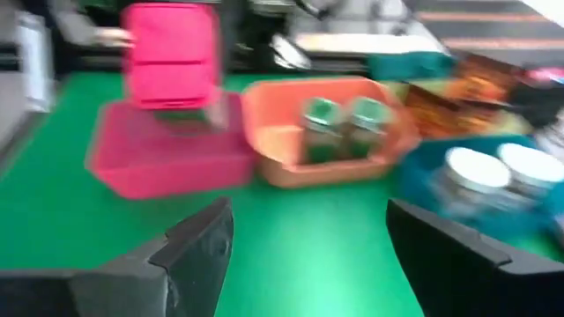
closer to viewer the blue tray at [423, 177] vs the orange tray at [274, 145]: The blue tray
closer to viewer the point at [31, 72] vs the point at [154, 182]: The point at [154, 182]
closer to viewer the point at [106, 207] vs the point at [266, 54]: The point at [106, 207]
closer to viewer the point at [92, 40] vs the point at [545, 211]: The point at [545, 211]
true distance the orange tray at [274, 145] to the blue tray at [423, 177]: 210 millimeters
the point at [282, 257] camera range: 331 millimeters
